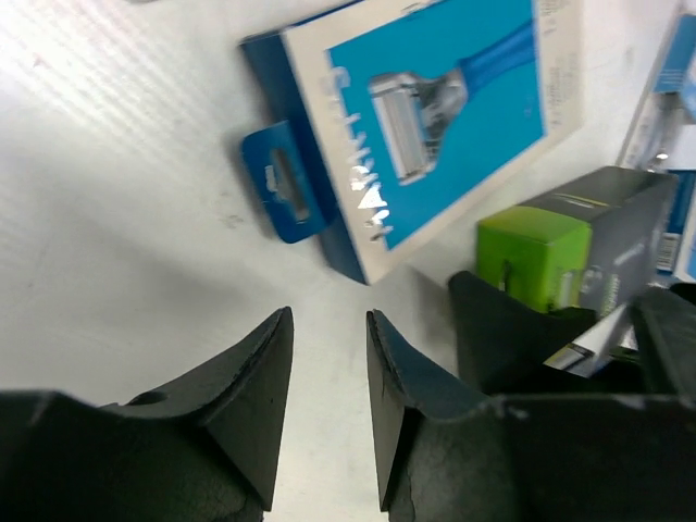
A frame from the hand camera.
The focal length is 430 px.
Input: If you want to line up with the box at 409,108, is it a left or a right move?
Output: right
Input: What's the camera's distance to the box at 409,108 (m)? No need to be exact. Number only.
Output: 0.18
